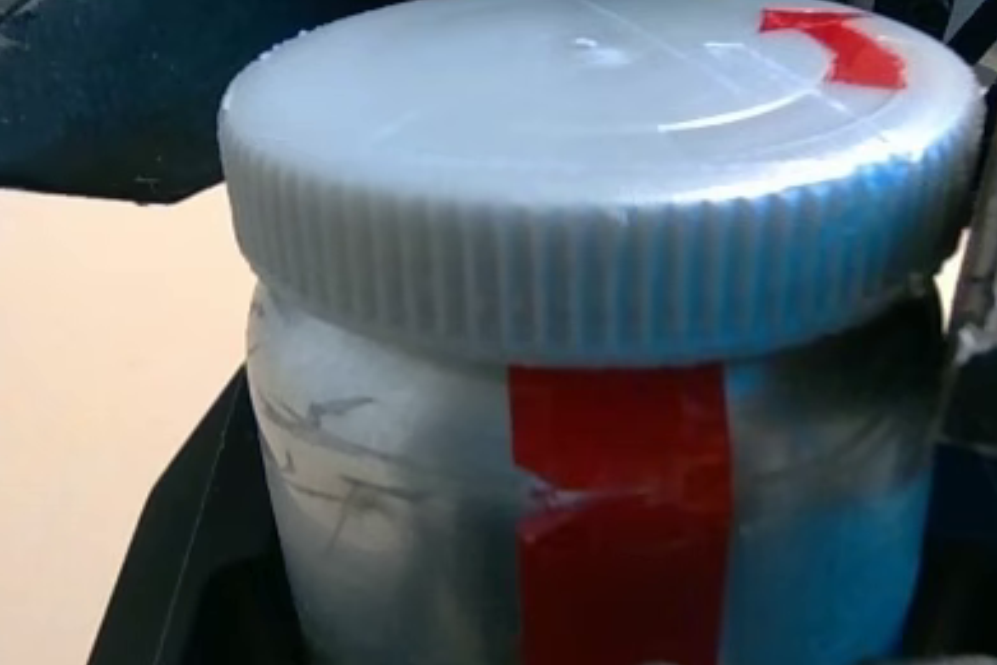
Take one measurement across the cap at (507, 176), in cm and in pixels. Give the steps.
Physical size: about 6.0 cm
Edge pixels: (226, 185), (973, 162)
Size in the image = sqrt((973 - 226)^2 + (185 - 162)^2) = 747 px
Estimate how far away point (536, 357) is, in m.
0.07
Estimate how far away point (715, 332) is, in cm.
7.2
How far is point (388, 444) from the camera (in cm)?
7.9
